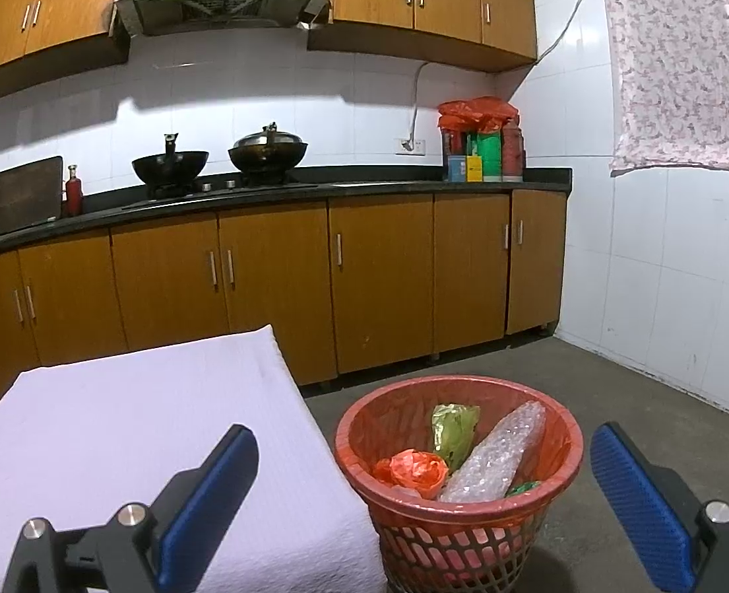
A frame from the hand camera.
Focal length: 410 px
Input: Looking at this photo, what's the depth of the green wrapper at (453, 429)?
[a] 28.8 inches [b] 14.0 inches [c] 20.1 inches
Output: c
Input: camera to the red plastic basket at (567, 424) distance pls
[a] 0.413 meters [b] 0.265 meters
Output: a
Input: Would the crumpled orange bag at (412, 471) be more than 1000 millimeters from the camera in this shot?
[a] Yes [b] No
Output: b
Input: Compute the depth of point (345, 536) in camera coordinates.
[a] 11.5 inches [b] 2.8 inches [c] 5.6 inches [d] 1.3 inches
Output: a
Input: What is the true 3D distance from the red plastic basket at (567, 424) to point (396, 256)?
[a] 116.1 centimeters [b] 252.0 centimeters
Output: a
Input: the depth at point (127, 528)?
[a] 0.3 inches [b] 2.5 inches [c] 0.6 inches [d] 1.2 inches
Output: b
